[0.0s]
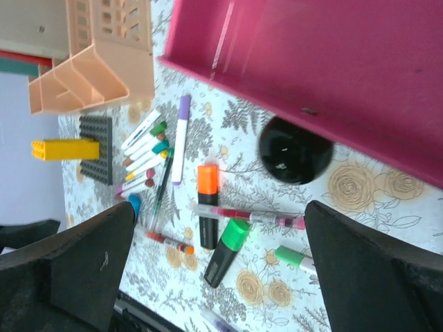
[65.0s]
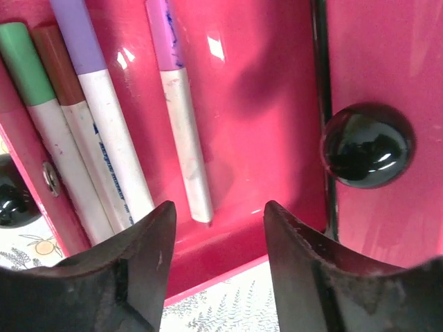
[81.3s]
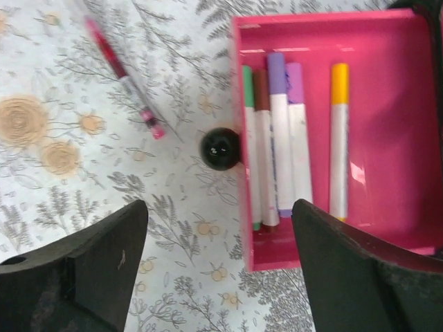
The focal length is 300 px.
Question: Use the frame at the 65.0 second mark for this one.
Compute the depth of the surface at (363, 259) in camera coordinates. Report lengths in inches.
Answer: 3.0 in.

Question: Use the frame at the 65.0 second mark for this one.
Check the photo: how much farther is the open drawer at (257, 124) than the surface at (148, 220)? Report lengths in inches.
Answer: 2.6 in.

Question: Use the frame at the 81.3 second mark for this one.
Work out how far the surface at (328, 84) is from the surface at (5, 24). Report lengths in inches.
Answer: 10.3 in.

